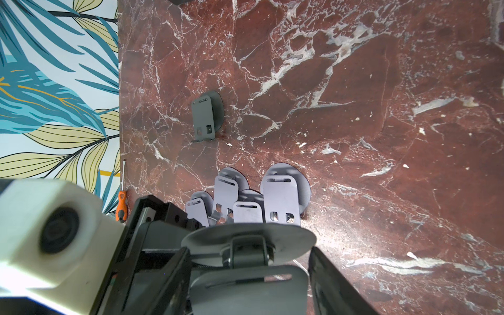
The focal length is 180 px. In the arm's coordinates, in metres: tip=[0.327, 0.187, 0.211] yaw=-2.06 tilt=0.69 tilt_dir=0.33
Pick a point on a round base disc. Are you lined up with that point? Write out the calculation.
Round base disc: at (286, 237)
Where the gripper would land if it went straight down: (248, 256)
Offset right in the picture ≈ 0.016 m
Offset up in the picture ≈ 0.008 m
Picture right, in the arm's axes = (cos(yaw), sin(yaw)) = (cos(-2.06), sin(-2.06)) = (-0.470, -0.883)
Picture up, in the arm's axes = (-sin(yaw), cos(yaw)) = (0.883, -0.470)
Move = offset right × picture right + offset up × picture up = 0.016 × (-0.470, -0.883) + 0.008 × (0.883, -0.470) = (0.000, -0.018) m
Target = tip + move = (0.327, 0.187) + (0.000, -0.018) = (0.327, 0.169) m
Length of the move = √(0.000² + (-0.018)²) = 0.018 m
Lined up (within 0.02 m)? 0.018 < 0.02, so yes
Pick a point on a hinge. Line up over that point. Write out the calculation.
Hinge: at (247, 252)
Where the gripper would land if it went straight down: (248, 256)
Offset right in the picture ≈ 0.003 m
Offset up in the picture ≈ 0.005 m
Picture right, in the arm's axes = (cos(yaw), sin(yaw)) = (cos(-2.06), sin(-2.06)) = (-0.470, -0.883)
Picture up, in the arm's axes = (-sin(yaw), cos(yaw)) = (0.883, -0.470)
Move = offset right × picture right + offset up × picture up = 0.003 × (-0.470, -0.883) + 0.005 × (0.883, -0.470) = (0.003, -0.005) m
Target = tip + move = (0.327, 0.187) + (0.003, -0.005) = (0.330, 0.182) m
Length of the move = √(0.003² + (-0.005)²) = 0.006 m
Lined up to begin with (within 0.02 m)? 0.006 < 0.02, so yes
